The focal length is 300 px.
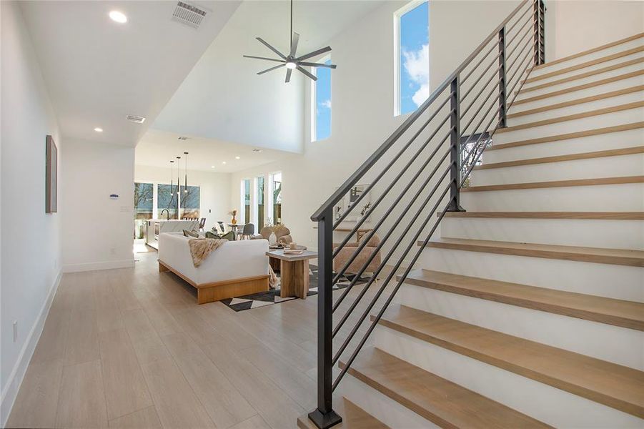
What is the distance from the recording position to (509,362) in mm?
1149

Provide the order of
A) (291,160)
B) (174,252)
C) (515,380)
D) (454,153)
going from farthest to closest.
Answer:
(291,160), (174,252), (454,153), (515,380)

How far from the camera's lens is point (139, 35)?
7.87 ft

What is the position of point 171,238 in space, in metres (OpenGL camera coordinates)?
(-2.36, -0.38, -4.68)

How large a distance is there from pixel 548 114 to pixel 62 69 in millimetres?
4500

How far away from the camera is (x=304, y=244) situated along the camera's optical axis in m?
8.58

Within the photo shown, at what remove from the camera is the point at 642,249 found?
1.38m

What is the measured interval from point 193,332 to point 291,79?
7.74 metres

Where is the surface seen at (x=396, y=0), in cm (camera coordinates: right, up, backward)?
(154, 442, -616)

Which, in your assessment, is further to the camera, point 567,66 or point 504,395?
point 567,66

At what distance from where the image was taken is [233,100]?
7.39 meters

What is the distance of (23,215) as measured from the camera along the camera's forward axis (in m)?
2.20

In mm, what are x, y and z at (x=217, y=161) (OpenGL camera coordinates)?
(-3567, 1796, -10180)

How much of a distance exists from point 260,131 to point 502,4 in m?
5.56

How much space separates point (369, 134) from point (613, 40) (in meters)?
3.98

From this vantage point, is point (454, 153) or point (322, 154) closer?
point (454, 153)

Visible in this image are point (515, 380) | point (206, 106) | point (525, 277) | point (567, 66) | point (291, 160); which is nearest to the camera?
point (515, 380)

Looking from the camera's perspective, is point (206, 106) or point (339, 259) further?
point (206, 106)

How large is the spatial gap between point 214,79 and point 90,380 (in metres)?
6.80

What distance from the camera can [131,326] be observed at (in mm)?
2893

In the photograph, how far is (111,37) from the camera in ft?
7.95

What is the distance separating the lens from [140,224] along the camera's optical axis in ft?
36.5

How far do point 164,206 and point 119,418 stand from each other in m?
11.3
